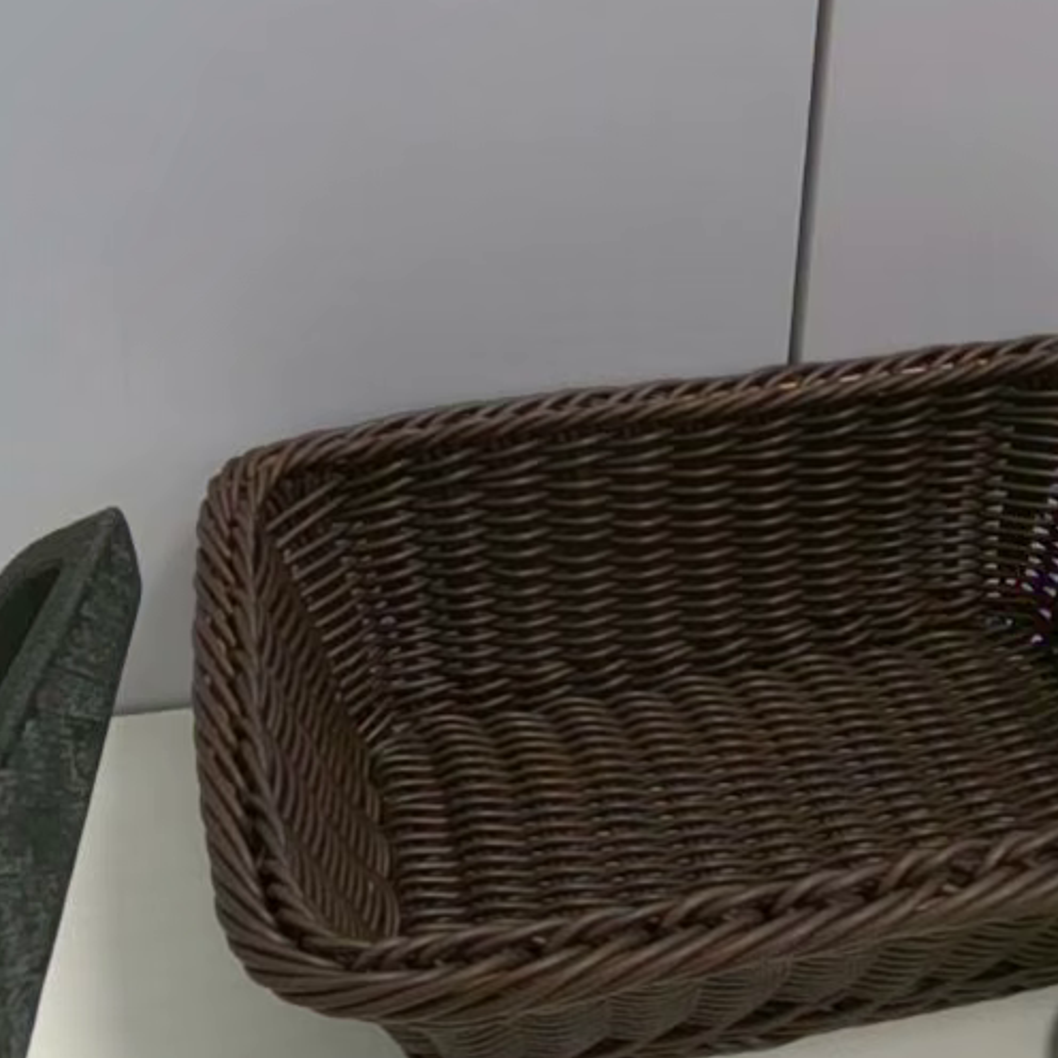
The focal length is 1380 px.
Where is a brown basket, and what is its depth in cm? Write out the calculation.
Location: (702, 768)
Opposite edges: (794, 367), (900, 1013)
Apparent size = sqrt((900 - 794)^2 + (1013 - 367)^2) = 655 px
Physical size: about 18.8 cm
Distance = focal length * physical size / apparent size = 1380 * 18.8 / 655 = 39.6 cm
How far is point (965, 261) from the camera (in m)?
0.413
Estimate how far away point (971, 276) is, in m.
0.417
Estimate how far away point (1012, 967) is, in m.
0.356
